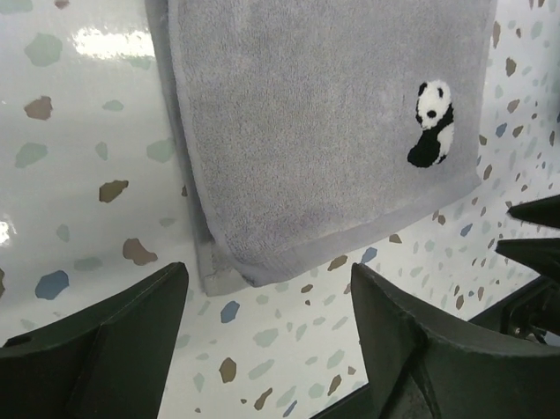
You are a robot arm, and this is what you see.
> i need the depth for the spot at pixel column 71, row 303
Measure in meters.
0.172
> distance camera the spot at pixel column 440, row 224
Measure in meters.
0.317
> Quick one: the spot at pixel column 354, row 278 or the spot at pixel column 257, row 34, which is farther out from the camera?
spot at pixel column 257, row 34
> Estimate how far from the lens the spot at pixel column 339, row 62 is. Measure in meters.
0.214
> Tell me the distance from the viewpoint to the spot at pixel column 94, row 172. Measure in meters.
0.162
